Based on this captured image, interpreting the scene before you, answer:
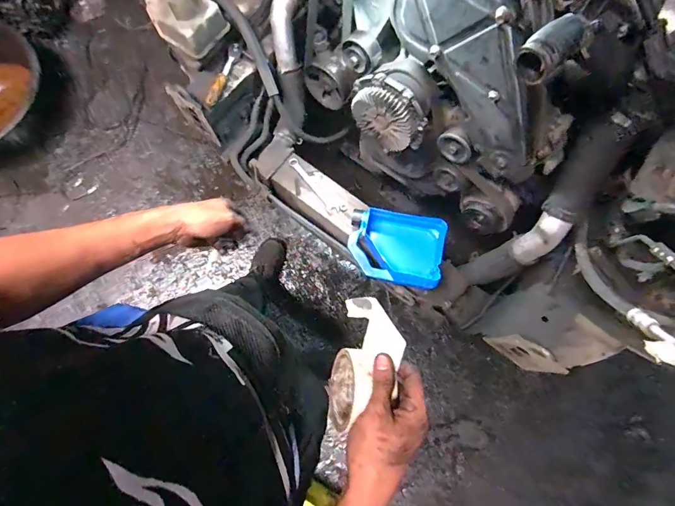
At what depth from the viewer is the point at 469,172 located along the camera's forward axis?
0.825 metres

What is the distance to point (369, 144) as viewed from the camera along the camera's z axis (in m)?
1.032

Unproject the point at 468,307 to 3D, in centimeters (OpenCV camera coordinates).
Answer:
(35.8, 14.8, 104.5)

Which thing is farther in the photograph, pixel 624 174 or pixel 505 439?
pixel 505 439

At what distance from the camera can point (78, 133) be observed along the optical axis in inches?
62.54

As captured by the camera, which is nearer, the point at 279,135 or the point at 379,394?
the point at 379,394

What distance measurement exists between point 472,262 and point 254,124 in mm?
688

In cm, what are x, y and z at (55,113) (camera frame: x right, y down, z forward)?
(-117.9, -58.4, 159.5)

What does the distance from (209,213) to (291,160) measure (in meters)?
0.513

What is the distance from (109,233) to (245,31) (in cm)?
74.6

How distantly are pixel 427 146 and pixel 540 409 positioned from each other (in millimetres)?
1070

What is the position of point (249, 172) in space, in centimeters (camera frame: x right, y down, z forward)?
(-25.1, -23.0, 108.6)

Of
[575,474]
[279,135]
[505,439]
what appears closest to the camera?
[279,135]

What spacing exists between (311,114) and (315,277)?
2.147ft

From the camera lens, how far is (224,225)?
54.6cm

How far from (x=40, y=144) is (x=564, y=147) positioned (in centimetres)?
183.8

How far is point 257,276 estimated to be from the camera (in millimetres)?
1480

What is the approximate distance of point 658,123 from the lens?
62.6 centimetres

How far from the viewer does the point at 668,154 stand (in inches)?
26.29

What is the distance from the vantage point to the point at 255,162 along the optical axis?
1033mm

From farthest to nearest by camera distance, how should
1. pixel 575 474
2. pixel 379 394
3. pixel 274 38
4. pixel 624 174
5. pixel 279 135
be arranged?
pixel 575 474, pixel 279 135, pixel 274 38, pixel 624 174, pixel 379 394

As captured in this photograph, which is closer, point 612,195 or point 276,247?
point 612,195

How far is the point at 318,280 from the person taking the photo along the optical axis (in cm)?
148.1
